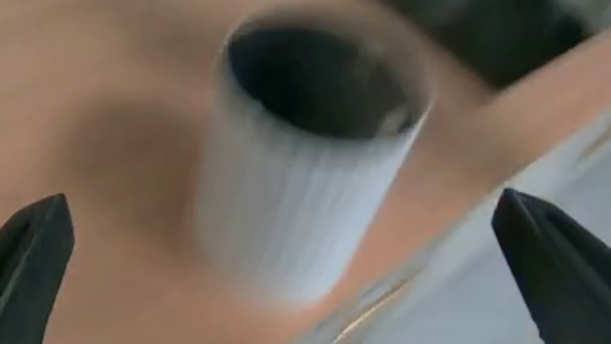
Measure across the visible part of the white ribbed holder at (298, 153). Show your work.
True size ≈ 12.7 cm
Opposite edges: (216, 112), (383, 196)
Apparent size = √((383 - 216)² + (196 - 112)²) = 187 px
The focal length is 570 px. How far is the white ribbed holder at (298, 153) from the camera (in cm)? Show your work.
Distance from the camera = focal length × true size / apparent size = 570 × 12.7 / 187 = 38.7 cm
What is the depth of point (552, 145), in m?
0.711
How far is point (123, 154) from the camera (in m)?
0.581
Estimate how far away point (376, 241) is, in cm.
56.7
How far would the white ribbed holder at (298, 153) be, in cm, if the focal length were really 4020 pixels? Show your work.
Distance from the camera = focal length × true size / apparent size = 4020 × 12.7 / 187 = 273.0 cm
